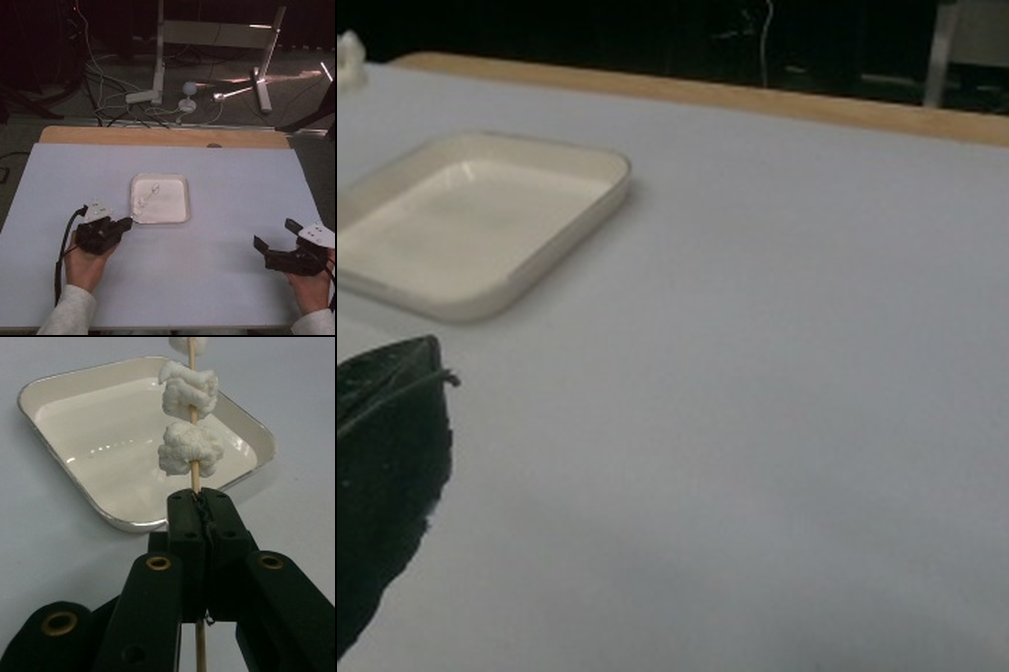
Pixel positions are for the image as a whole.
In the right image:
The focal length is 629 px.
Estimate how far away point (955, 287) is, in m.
0.275
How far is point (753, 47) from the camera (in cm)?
188.4
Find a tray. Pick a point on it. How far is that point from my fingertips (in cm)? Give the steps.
Where the fingertips would meet: pixel (736, 362), depth ≈ 11.2 cm
Tray: pixel (569, 241), depth ≈ 30.8 cm
Ahead = object depth − fingertip depth = 30.8 − 11.2 = 19.6 cm
Right of the fingertips ≈ -6.7 cm
Down from the fingertips ≈ -4.8 cm
Distance = √(ahead² + right² + down²) = √(19.6² + (-6.7)² + (-4.8)²) = 21.3 cm
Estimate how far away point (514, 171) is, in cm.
39.5
